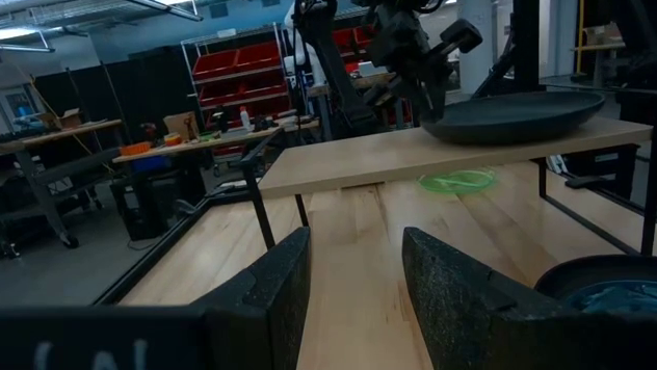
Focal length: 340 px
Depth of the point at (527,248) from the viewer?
42.5 centimetres
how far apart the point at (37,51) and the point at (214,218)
460.6 centimetres
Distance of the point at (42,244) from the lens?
332.8 centimetres
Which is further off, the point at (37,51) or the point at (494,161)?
the point at (37,51)
